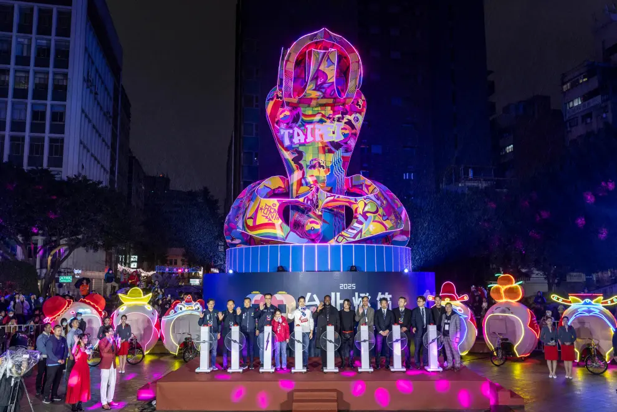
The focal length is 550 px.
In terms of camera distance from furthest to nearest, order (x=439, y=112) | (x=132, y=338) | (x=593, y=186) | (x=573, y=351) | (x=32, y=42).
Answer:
(x=439, y=112)
(x=32, y=42)
(x=593, y=186)
(x=132, y=338)
(x=573, y=351)

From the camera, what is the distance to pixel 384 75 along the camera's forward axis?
55.8 metres

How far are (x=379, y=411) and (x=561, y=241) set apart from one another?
20073 millimetres

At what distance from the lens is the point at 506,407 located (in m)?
12.1

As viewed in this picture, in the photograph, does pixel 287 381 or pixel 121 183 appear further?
pixel 121 183

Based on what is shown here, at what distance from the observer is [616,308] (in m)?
21.8

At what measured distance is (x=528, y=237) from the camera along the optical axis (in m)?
31.3

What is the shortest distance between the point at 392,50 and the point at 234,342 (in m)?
48.6

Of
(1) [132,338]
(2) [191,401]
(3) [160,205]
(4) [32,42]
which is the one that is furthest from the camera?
(3) [160,205]

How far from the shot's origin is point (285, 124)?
67.7 ft

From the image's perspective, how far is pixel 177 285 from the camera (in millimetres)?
47188

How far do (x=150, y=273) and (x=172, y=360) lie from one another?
145 ft

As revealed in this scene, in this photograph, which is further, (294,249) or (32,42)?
(32,42)

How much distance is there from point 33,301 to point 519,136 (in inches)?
2223

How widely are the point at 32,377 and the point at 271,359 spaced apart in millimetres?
7880

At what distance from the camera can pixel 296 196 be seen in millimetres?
20234

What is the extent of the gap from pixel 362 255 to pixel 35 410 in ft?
35.7

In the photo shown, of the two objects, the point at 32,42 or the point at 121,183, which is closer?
the point at 32,42

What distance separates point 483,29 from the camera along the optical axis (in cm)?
6366

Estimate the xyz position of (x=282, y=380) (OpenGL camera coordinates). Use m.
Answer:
(-0.58, -3.83, -12.17)

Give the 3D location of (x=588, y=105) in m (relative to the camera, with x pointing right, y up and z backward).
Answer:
(31.10, 11.17, -61.50)

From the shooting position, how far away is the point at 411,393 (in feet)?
39.4

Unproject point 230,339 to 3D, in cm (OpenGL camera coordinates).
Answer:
(-184, -316, -1310)
